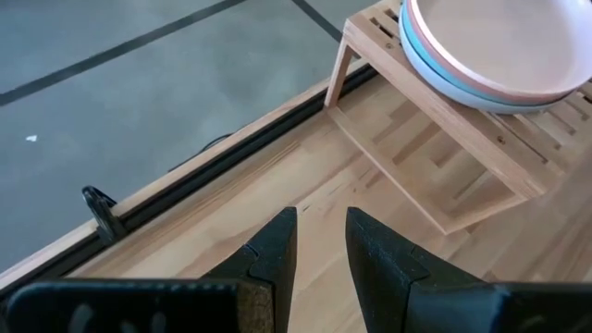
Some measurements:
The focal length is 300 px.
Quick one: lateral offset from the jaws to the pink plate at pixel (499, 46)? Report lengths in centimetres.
right by 18.4 cm
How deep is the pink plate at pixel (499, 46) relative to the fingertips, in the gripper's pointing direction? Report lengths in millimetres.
approximately 215 mm
